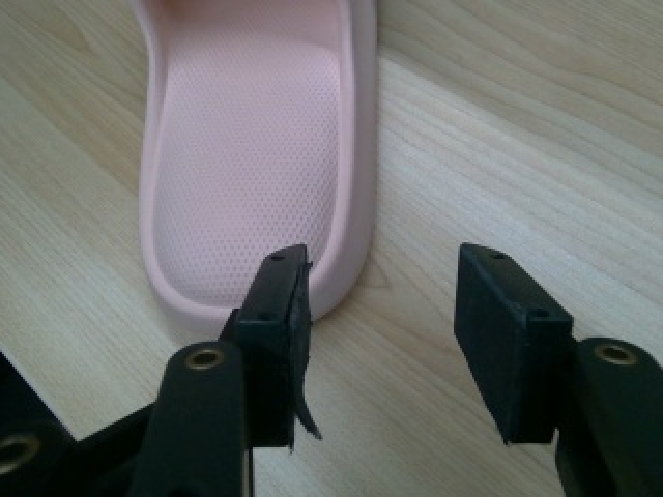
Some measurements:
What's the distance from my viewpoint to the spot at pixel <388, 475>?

152 mm

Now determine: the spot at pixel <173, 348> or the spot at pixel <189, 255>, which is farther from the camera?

The spot at pixel <173, 348>

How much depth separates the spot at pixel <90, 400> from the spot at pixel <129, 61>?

50 mm

